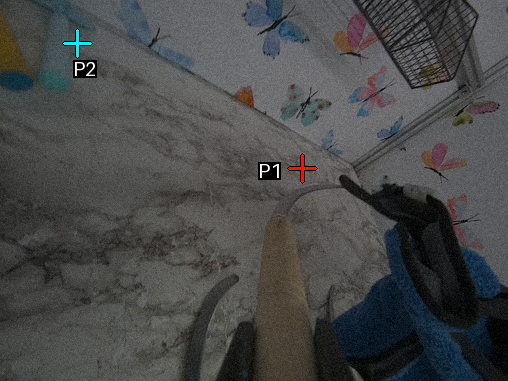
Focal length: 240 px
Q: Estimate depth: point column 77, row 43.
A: The depth is 13.4 inches.
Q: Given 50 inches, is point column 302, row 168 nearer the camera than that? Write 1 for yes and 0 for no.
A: 1
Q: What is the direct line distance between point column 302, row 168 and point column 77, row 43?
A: It's about 17.6 inches.
